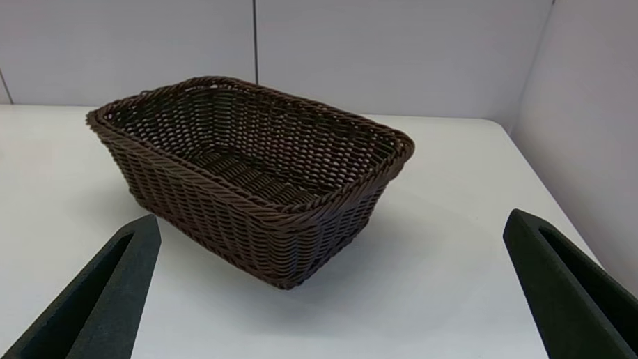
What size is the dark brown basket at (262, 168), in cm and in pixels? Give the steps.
Real size ≈ 28.6 cm
Opposite edges: (120, 100), (366, 223)
Size in pixels = sqrt((366 - 120)^2 + (223 - 100)^2) = 275 px
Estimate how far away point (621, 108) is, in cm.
45.8
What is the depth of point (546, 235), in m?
0.11
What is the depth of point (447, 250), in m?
0.44
